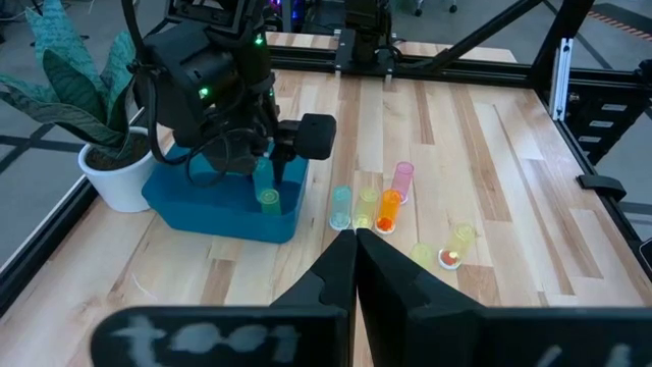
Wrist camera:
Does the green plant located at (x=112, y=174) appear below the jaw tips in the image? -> No.
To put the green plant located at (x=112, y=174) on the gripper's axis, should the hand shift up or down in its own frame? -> Down.
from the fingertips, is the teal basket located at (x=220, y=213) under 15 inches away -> Yes.
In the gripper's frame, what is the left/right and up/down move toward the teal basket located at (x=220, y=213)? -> Left by 5.3 inches / down by 4.0 inches.
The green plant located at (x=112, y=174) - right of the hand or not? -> No.
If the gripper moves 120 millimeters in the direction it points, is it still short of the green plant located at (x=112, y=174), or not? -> Yes.
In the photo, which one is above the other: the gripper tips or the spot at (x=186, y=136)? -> The spot at (x=186, y=136).
